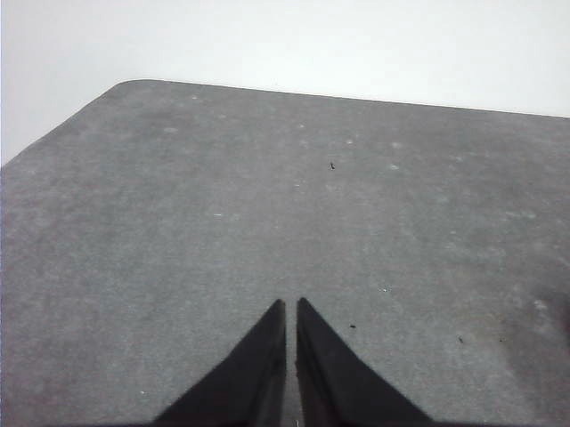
Tell which is farther away: the spot at pixel 197,222 or the spot at pixel 32,257.
spot at pixel 197,222
The spot at pixel 260,159 to the spot at pixel 197,222, how far in millimeters? Roughly is fine. Leave out the unit.
149
Give me the depth of the spot at pixel 444,271. Use millimeters. Roughly is fine. Leave out the unit.
332
From this vantage point, how far off is the spot at pixel 215,270 in millimeters? Roughly is fine. Leave out the unit.
309
Depth-wise, which is further back, the spot at pixel 264,60 or the spot at pixel 370,373?
spot at pixel 264,60
Looking at this photo, what's the depth of the spot at pixel 260,159 in millimeters? Roughly is fine. Leave out the unit.
483
What's the spatial distance between the spot at pixel 32,257 and the spot at pixel 215,270 in millimeters? Roughly is fine. Leave out the unit.
136
